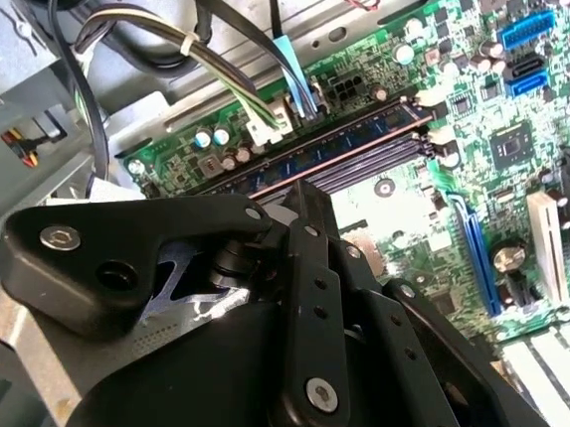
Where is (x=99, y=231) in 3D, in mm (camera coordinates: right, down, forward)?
(-36, 4, 76)

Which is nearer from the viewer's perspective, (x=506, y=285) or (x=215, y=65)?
(x=215, y=65)

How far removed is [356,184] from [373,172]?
11mm

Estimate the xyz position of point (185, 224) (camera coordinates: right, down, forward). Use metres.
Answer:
(-0.023, 0.003, 0.092)

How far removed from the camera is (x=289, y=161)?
194 mm

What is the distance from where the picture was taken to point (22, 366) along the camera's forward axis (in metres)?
0.072

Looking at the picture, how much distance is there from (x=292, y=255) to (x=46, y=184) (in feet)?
0.367

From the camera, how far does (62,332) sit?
6.6cm

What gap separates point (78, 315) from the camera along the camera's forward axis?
0.064 metres

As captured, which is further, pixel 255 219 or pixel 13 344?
pixel 255 219

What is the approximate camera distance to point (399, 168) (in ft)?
0.721

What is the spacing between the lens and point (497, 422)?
0.079 m

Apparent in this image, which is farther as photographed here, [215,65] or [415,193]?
[415,193]

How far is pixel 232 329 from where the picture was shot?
77mm

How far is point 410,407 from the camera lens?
0.067m

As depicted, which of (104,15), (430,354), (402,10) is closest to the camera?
(430,354)

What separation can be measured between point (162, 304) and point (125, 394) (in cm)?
4.1

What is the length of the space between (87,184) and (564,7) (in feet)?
0.808

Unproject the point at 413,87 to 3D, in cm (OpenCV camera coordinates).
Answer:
(6.5, -6.3, 19.7)

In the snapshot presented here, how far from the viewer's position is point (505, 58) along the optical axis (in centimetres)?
19.0

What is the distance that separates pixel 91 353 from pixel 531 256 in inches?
10.62

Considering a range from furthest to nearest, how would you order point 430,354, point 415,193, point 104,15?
point 415,193 → point 104,15 → point 430,354
